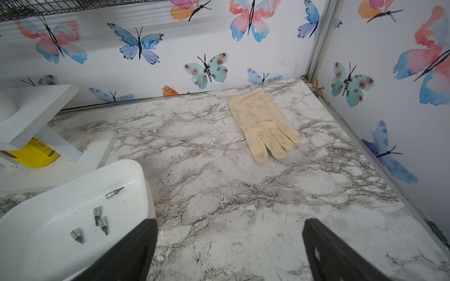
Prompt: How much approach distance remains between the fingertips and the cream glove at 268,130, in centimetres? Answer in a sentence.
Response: Depth-wise, along the approach, the cream glove at 268,130 lies in front of the fingers by 32.1 cm.

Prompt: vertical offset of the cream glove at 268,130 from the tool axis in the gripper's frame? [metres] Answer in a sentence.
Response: The up/down offset of the cream glove at 268,130 from the tool axis, in the gripper's own frame, is 0.078 m down.

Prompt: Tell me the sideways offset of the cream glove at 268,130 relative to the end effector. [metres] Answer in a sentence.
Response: Seen from the wrist camera, the cream glove at 268,130 is offset from the fingertips by 0.107 m right.

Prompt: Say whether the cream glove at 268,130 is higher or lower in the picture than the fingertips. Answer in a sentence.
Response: The cream glove at 268,130 is higher in the picture.

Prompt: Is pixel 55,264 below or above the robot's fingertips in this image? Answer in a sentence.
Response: Pixel 55,264 appears below the robot's fingertips in the image.

